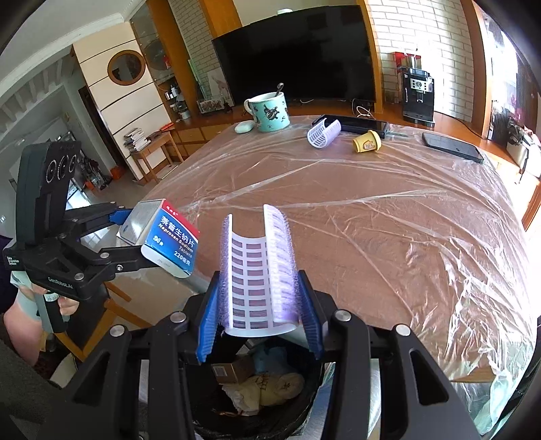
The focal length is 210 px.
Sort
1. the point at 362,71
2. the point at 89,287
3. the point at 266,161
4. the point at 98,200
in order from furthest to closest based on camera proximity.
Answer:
the point at 98,200 → the point at 362,71 → the point at 266,161 → the point at 89,287

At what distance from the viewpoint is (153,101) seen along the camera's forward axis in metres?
2.15

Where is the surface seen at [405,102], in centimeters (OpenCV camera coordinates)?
(87.3, -75.4, 85.3)

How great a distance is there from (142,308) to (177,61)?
2.54 meters

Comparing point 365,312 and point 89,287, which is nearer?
point 89,287

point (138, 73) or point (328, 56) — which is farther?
point (138, 73)

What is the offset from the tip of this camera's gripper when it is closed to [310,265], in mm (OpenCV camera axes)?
(47, -1, 63)

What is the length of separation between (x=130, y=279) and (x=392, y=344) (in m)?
1.69

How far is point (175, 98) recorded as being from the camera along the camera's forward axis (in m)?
2.20

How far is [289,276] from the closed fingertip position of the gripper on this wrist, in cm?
3.2

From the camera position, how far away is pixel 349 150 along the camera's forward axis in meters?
0.31

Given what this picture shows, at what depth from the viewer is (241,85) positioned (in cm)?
143.3

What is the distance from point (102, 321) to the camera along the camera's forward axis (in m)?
0.63

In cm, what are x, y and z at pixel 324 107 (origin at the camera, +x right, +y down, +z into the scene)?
(46.6, -87.5, 128.1)

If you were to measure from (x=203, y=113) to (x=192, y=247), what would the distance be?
238.2 centimetres

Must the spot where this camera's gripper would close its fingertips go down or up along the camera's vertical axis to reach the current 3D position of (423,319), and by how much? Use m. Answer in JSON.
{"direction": "down", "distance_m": 0.040}

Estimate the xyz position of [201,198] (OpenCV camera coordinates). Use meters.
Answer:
(-0.095, -0.047, 0.322)

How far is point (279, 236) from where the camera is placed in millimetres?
114

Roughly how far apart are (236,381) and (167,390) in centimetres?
35.0

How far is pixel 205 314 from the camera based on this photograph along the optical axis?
0.08m

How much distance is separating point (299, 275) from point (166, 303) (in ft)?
4.08

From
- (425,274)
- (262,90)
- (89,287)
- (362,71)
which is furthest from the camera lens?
(262,90)

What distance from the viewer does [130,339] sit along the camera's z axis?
0.06m

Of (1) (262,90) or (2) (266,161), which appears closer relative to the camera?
(2) (266,161)

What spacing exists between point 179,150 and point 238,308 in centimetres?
268.2

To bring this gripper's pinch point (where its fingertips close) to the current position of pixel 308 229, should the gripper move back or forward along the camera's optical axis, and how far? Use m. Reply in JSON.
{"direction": "forward", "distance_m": 0.093}

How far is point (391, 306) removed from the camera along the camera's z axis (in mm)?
140
